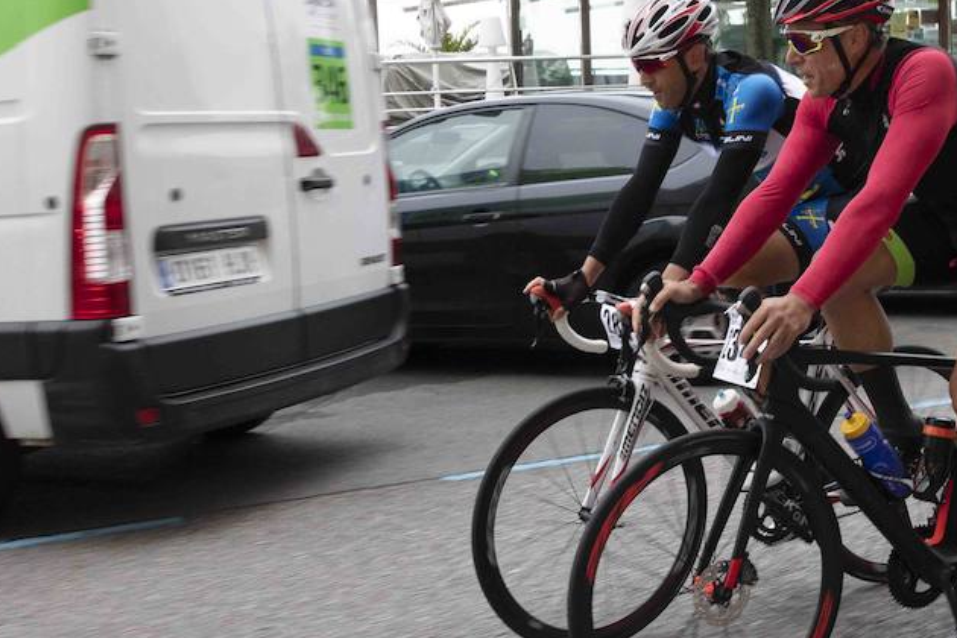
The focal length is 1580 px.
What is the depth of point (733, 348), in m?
3.50
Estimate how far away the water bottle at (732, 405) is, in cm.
394.1
